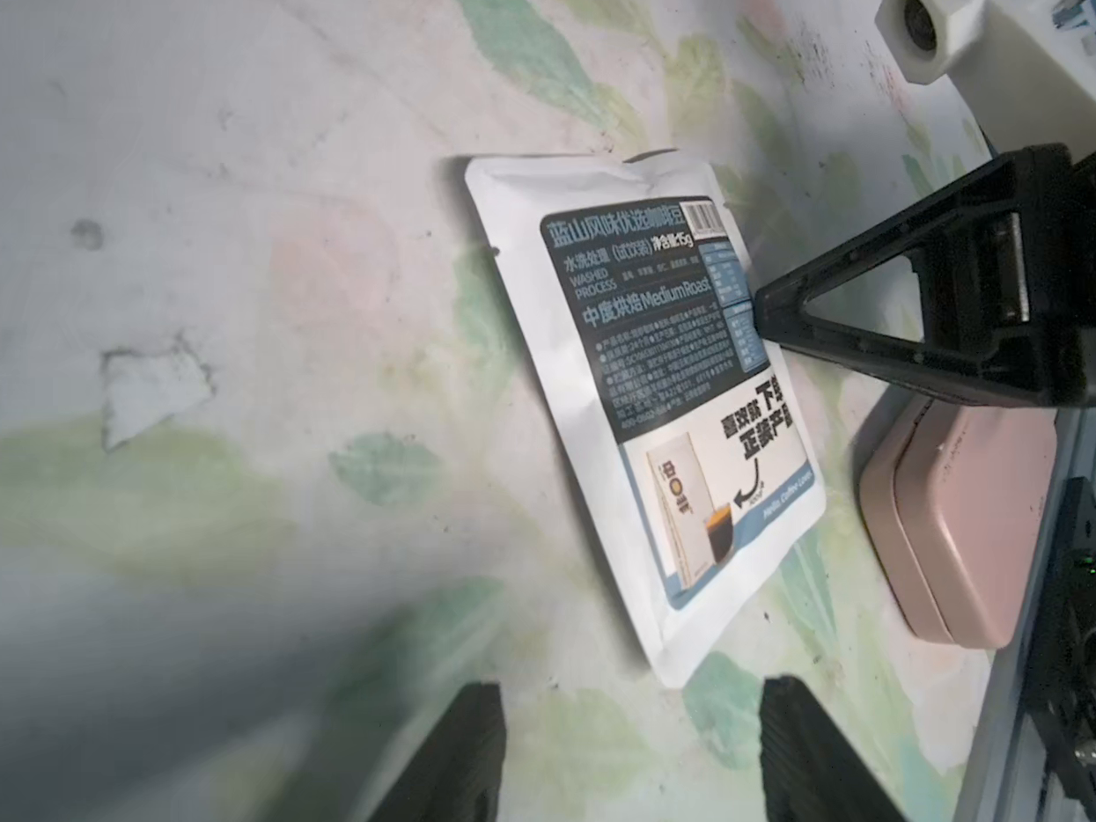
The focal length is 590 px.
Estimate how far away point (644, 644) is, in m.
0.136
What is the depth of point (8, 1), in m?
0.092
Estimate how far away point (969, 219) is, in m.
0.172
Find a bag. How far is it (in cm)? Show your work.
Position in the image: (623, 260)
Endpoints: (583, 157), (747, 599)
Apparent span = sqrt((747 - 583)^2 + (599 - 157)^2) = 471 px
True span: about 12.2 cm
Depth = focal length * true span / apparent span = 590 * 12.2 / 471 = 15.3 cm
